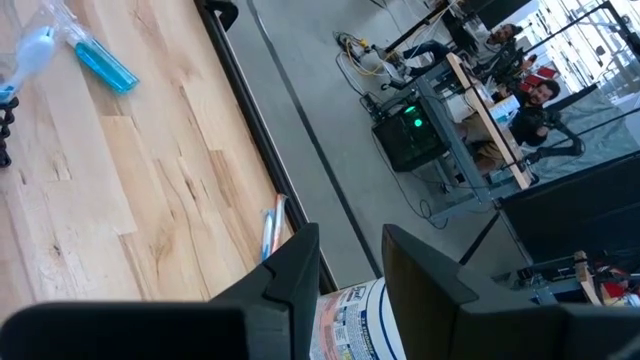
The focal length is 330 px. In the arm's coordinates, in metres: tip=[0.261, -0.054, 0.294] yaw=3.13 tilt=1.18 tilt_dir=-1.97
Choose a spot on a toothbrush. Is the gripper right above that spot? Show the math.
Toothbrush: at (36, 46)
Where the gripper would land: (96, 358)
Offset right in the image ≈ -0.129 m
Offset up in the image ≈ 0.127 m
Image right, in the arm's axes = (cos(yaw), sin(yaw)) = (cos(3.13), sin(3.13)) = (-1.000, 0.012)
Image up, in the arm's axes = (-sin(yaw), cos(yaw)) = (-0.012, -1.000)
Move = offset right · image right + offset up · image up = -0.129 · (-1.000, 0.012) + 0.127 · (-0.012, -1.000) = (0.127, -0.129) m
Target = tip + move = (0.261, -0.054) + (0.127, -0.129) = (0.388, -0.183) m
Length of the move = √(0.127² + (-0.129)²) = 0.181 m
Lined up (within 0.02 m)? 0.181 ≥ 0.02, so no
